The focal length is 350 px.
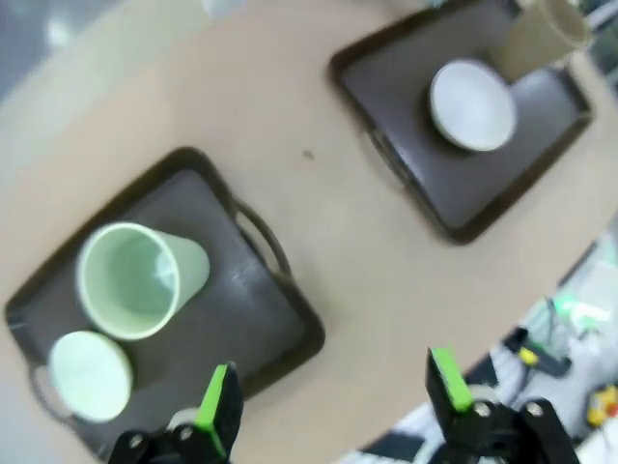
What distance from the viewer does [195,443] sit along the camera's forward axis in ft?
0.282

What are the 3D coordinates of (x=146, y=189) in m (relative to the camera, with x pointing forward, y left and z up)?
(0.376, 0.182, 0.057)

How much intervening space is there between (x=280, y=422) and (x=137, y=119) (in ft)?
1.390

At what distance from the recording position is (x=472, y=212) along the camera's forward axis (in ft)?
1.393

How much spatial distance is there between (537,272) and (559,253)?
0.190 ft

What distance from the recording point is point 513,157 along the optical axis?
42.4 cm

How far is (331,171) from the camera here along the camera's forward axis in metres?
0.426

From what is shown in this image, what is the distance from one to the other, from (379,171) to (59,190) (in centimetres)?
40.6

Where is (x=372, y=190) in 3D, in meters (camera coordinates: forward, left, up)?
(0.435, -0.087, 0.061)

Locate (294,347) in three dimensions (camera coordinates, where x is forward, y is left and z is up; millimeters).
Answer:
(407, 10, -130)

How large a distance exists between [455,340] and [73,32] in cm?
69.9

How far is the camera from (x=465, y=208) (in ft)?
1.389

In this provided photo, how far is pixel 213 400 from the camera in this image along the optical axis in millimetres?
105

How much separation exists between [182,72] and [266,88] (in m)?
0.110

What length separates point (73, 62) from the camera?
0.355 metres

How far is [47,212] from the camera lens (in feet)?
1.154

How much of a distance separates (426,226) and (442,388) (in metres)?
0.366

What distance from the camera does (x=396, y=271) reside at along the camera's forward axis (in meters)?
0.443
